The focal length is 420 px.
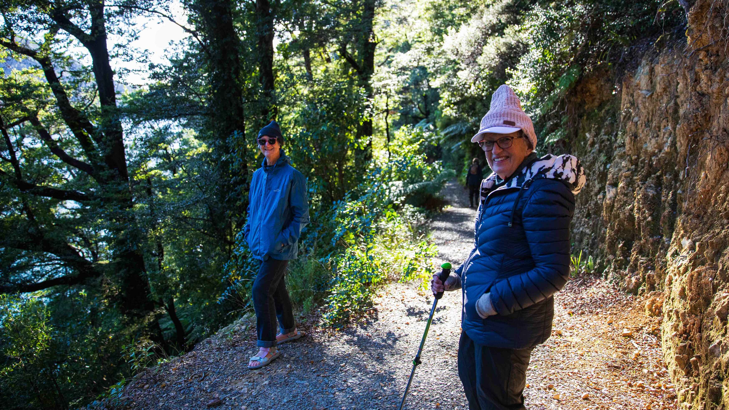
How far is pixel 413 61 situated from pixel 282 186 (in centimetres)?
1278

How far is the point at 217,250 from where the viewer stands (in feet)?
32.7

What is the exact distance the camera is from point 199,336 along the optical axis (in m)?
8.75

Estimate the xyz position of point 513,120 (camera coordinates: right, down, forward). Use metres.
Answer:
(0.75, -0.43, 2.13)

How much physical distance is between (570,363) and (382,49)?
16500 millimetres

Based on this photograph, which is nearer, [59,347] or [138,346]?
[138,346]

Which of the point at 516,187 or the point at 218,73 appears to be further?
the point at 218,73

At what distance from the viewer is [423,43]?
18500 millimetres

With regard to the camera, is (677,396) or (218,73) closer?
(677,396)

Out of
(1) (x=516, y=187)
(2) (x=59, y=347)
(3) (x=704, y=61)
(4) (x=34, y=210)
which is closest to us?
(1) (x=516, y=187)

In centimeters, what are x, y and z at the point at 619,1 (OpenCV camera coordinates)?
(348, -277, 579)

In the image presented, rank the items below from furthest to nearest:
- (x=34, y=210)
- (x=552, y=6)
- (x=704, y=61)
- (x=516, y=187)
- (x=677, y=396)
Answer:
(x=34, y=210), (x=552, y=6), (x=704, y=61), (x=677, y=396), (x=516, y=187)

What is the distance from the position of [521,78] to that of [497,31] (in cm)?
487

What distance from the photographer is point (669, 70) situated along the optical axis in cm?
462

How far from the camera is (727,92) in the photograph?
353cm

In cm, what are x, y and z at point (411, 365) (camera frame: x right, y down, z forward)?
(46, 156, 414)

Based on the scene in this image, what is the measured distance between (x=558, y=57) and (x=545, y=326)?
6.11m

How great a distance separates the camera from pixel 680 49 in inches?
176

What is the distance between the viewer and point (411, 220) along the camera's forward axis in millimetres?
10398

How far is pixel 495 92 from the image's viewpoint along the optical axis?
2.33 metres

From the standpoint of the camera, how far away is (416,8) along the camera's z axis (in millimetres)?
18734

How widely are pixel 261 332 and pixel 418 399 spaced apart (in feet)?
5.33

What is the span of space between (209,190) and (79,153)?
6.16 m
